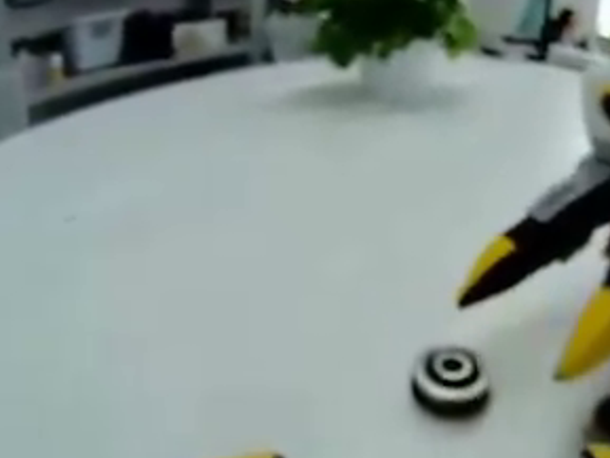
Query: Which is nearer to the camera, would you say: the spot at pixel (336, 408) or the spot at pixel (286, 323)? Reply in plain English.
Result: I'd say the spot at pixel (336, 408).
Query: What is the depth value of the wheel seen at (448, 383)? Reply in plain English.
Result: Depth: 20.9 cm.
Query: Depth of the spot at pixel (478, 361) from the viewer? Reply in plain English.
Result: About 22.0 cm from the camera.
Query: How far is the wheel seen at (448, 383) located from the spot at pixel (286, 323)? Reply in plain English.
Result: roughly 11.8 cm
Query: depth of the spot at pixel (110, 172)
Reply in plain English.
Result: I'd say 56.9 cm.
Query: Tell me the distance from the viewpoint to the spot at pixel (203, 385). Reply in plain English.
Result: Its depth is about 24.7 cm.
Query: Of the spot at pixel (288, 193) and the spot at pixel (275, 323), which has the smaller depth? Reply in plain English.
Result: The spot at pixel (275, 323) is closer.
